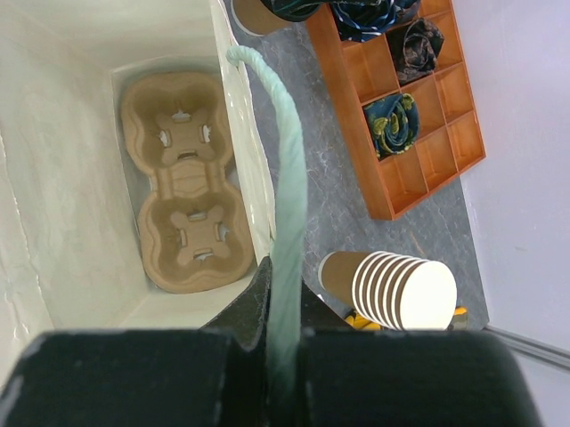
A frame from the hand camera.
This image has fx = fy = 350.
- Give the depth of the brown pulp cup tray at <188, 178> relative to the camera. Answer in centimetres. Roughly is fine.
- In camera coordinates, the brown pulp cup tray at <188, 178> has a depth of 34 cm.
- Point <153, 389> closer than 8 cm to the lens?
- yes
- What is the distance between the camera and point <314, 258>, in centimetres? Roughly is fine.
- Point <314, 258> has a depth from the camera of 50 cm.
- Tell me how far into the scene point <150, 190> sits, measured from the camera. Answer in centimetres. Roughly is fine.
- Measured from the camera, point <150, 190> is 35 cm away.
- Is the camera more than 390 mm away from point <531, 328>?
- yes
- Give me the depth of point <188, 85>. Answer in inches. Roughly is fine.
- Relative to the camera, point <188, 85> sits at a depth of 13 in.
